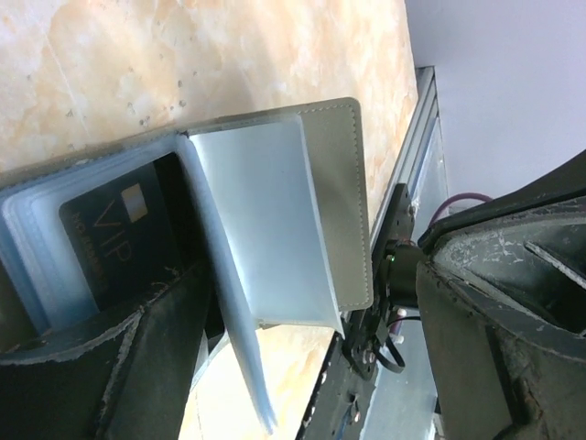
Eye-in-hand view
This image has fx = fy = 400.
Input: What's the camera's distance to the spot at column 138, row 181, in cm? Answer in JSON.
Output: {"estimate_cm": 12.5}
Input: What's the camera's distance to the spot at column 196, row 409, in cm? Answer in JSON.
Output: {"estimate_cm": 18.0}
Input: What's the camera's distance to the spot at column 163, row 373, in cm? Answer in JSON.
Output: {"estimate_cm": 10.4}
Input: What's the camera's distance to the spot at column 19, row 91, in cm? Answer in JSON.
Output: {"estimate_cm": 11.0}
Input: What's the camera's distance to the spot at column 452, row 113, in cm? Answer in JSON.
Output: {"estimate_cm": 57.8}
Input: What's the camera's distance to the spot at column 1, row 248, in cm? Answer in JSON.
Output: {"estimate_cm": 9.8}
